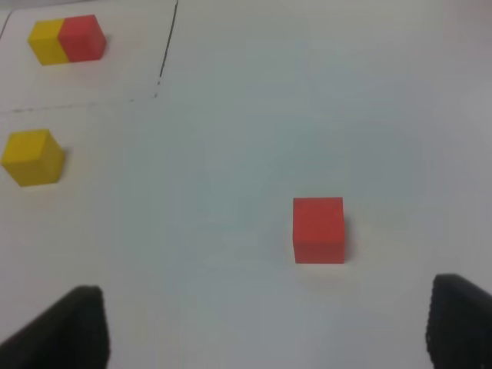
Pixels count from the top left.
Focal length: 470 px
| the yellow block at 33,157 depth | 45.2 centimetres |
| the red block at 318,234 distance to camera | 36.5 centimetres |
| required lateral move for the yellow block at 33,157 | left |
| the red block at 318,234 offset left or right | right by 6.0 centimetres |
